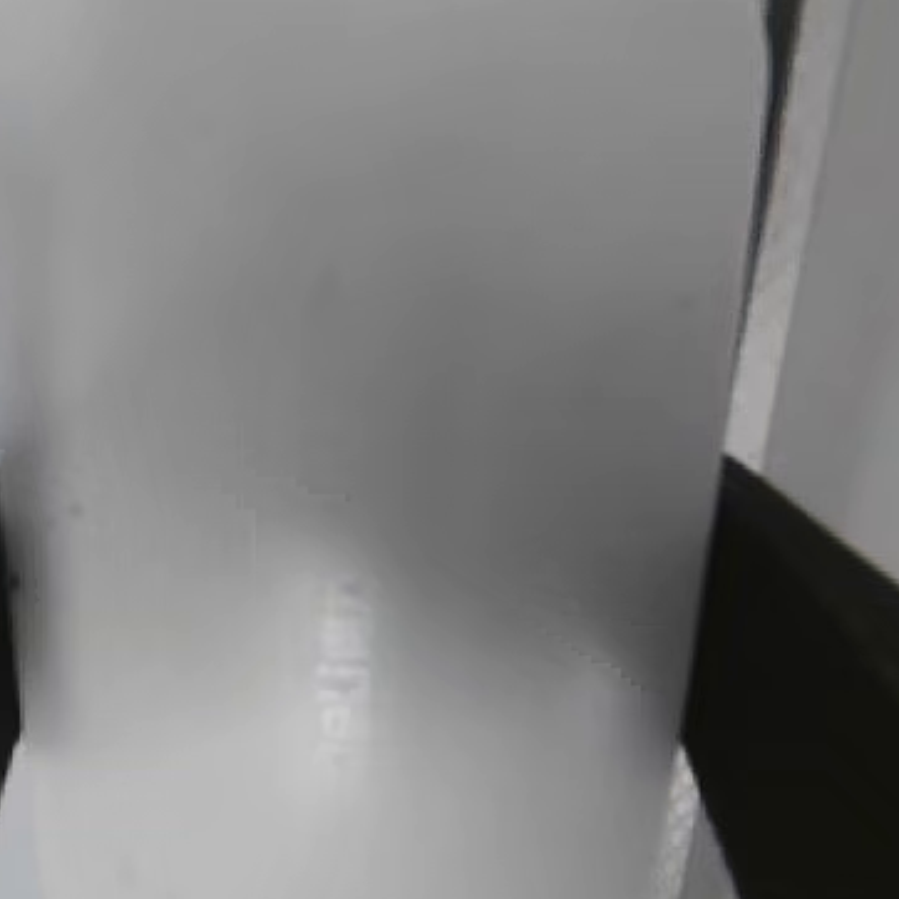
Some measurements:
The sideways and vertical offset from the gripper's axis to the eraser at pixel (x=351, y=234) is 0 millimetres right and 39 millimetres up.
